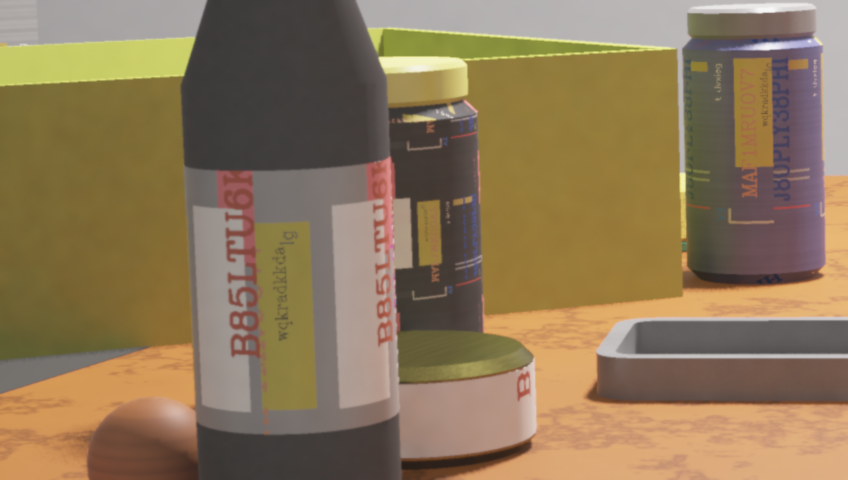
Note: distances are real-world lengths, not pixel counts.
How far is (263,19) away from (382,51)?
0.854 m

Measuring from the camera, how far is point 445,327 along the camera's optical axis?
3.028 ft

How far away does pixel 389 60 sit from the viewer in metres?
0.955

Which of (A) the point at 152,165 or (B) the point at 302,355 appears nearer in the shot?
(B) the point at 302,355

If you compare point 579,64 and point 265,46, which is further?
point 579,64

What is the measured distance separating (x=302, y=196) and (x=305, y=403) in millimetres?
59

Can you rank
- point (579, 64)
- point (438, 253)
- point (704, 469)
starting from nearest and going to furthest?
point (704, 469) → point (438, 253) → point (579, 64)

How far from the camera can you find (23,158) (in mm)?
1074

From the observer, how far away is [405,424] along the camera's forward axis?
2.717 feet

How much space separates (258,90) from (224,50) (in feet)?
0.055

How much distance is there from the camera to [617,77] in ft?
3.844

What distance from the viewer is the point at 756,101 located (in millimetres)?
1211

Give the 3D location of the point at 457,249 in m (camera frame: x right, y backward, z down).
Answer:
(0.013, -0.925, 0.004)

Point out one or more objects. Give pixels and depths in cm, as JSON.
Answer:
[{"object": "jar", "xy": [754, 143], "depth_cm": 121.4}]

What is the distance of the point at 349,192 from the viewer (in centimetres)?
69.9

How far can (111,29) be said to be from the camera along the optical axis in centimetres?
410.7

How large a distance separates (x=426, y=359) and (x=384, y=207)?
141mm

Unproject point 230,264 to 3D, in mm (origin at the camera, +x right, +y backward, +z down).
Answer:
(-55, -700, 7)
